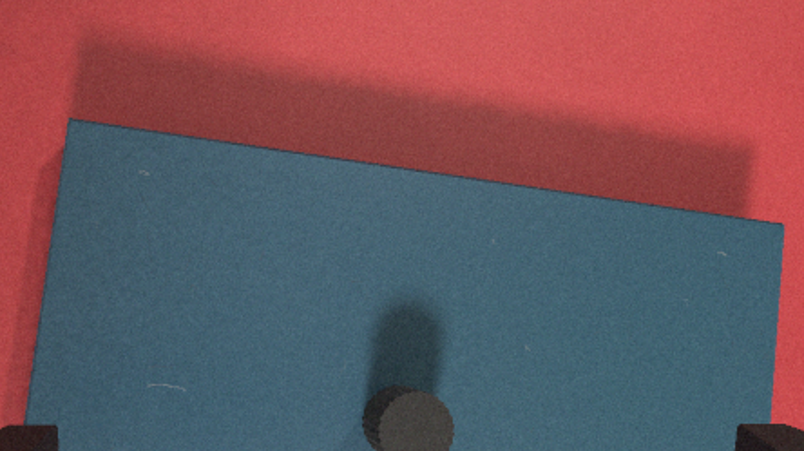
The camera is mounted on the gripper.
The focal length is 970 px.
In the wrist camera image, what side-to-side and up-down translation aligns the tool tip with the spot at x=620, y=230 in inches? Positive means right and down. +2.7, -0.1
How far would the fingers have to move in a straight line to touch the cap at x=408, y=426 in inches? 3.3
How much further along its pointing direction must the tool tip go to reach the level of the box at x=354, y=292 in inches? 4.1
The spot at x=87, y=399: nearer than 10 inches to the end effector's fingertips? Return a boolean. true
